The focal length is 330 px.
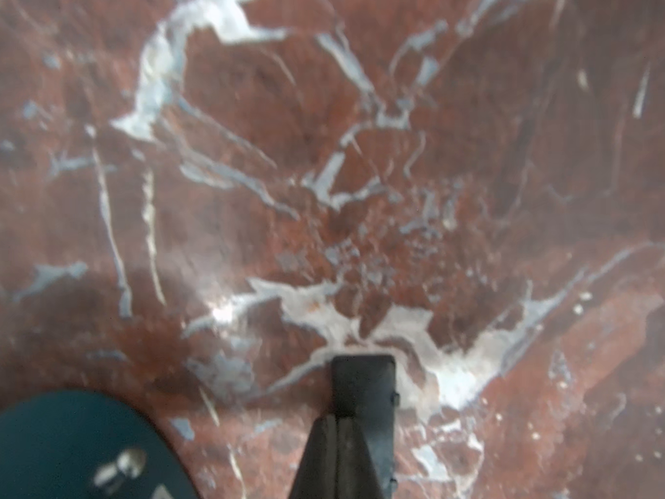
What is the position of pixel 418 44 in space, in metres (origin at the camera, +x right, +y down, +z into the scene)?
(0.017, -0.038, 0.065)

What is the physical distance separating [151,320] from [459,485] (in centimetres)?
10.7

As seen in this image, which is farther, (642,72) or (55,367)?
(55,367)

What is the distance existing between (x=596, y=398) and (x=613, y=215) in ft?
0.175

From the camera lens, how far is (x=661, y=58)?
66mm

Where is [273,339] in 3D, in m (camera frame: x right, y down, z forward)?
(-0.016, 0.022, 0.089)

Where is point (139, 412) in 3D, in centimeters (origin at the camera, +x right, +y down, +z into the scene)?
(-5.6, 4.4, 9.7)

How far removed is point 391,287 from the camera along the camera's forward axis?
0.084 metres

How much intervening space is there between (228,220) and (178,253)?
0.050 ft

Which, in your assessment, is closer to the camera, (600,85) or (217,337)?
(600,85)

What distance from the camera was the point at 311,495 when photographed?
0.066m

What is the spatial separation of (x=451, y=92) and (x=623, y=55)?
35 mm

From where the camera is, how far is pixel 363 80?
0.067 metres

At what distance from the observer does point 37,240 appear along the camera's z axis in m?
0.078

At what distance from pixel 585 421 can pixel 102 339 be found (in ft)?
0.462

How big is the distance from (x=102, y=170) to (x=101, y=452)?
6.4cm

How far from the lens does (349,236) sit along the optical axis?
0.079 m

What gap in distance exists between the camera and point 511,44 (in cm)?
6.5

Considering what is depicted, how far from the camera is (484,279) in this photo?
0.083 m

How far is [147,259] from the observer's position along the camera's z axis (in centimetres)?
8.0
